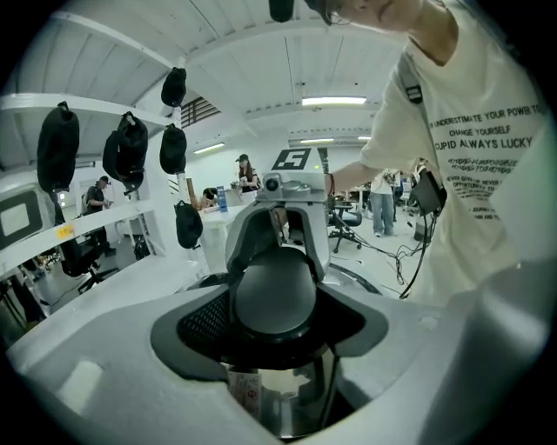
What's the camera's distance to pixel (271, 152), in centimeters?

408.5 centimeters

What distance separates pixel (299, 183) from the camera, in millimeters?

168 millimeters

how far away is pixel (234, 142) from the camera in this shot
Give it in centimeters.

409.8 centimeters

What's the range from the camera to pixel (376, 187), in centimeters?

183.1 centimeters

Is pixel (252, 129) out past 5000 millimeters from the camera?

no

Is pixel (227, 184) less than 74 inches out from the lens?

no

